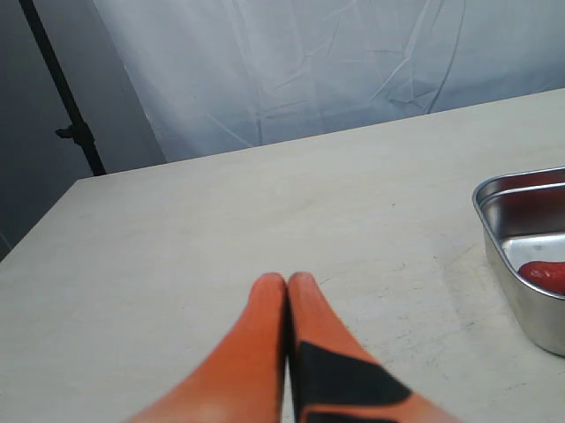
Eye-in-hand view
Forward gap along the approach axis between gripper tips and the sausage in millimetres? -> 186 mm
How much left-right adjustment before the fingers are lined up with the sausage in millimetres? -> Right: 197 mm
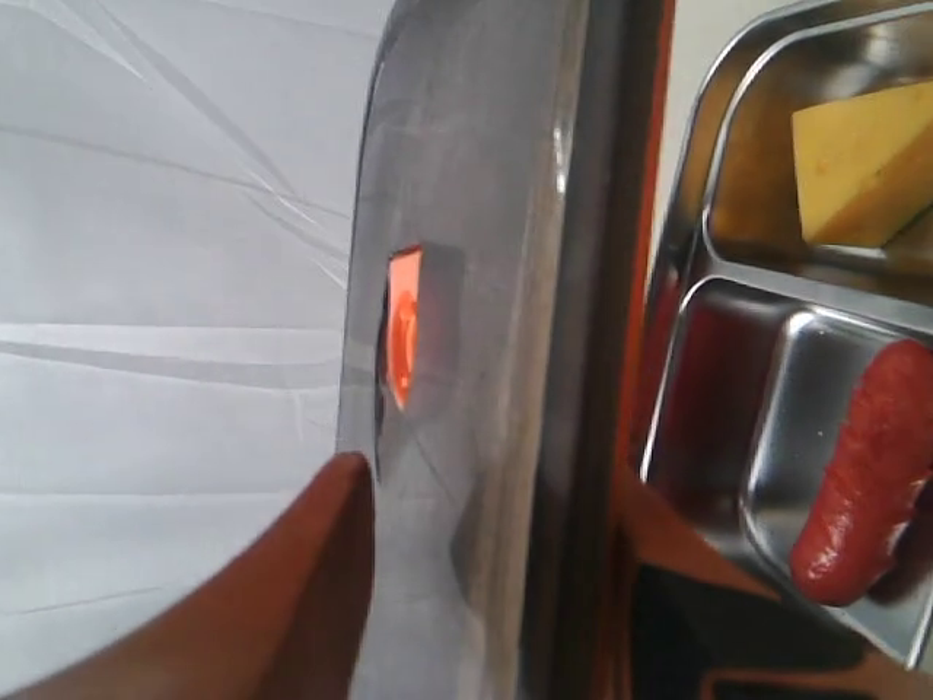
Forward gap along the approach axis between gripper tips and the sausage in millimetres? -> 100 mm
How much left-right adjustment before the fingers are lined up with the sausage in millimetres? -> Right: 131 mm
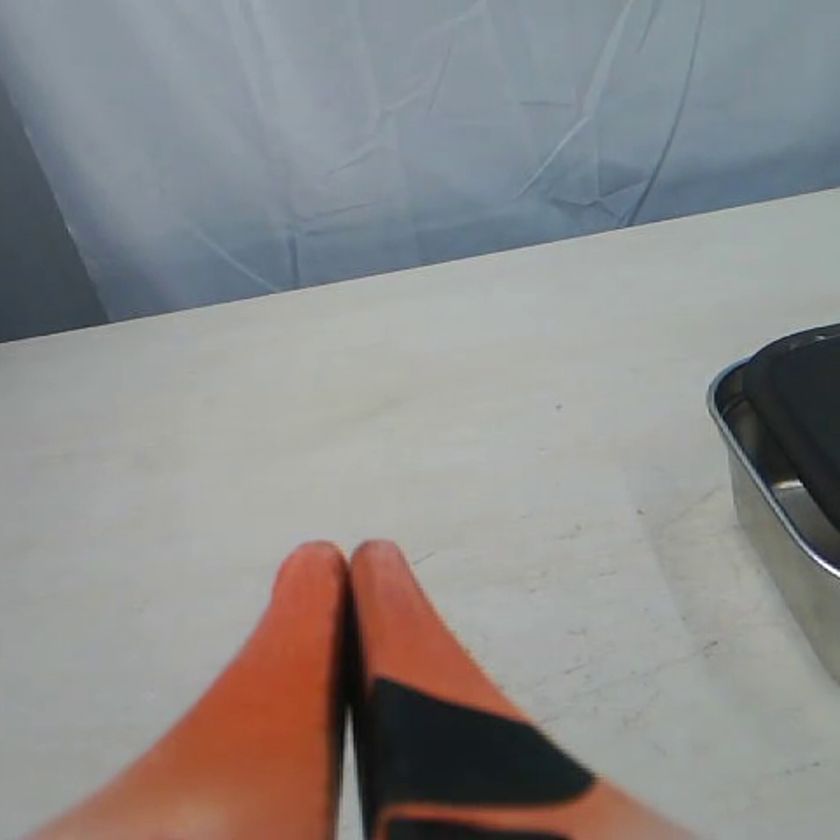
Forward gap along the approach axis between gripper tips and the lid in millimetres? -> 252 mm
How much left-right adjustment before the fingers are lined up with the lid in millimetres? -> Right: 208 mm
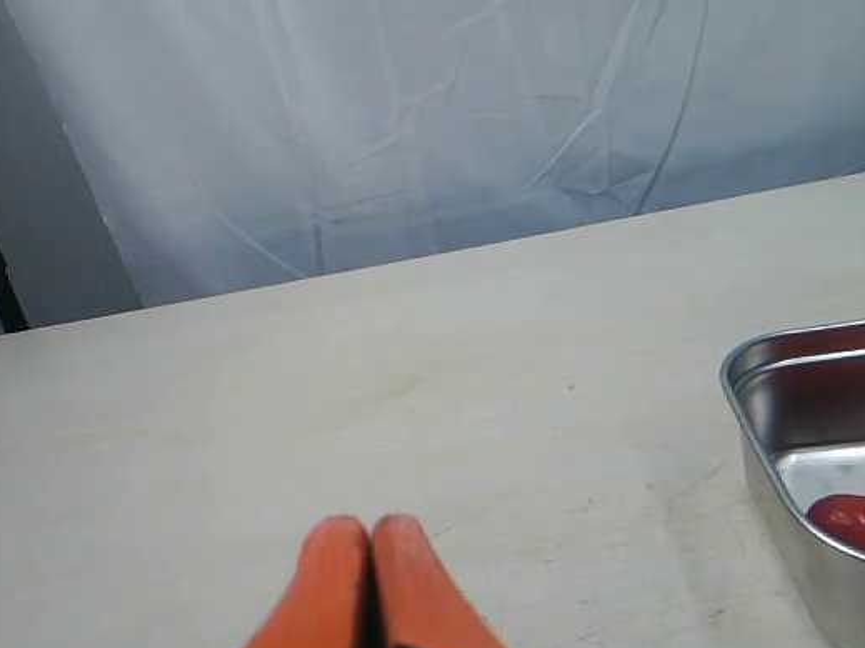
Forward gap along the approach axis between gripper tips and the sausage in millimetres? -> 186 mm
How much left-right adjustment before the fingers are lined up with the sausage in millimetres? -> Right: 197 mm
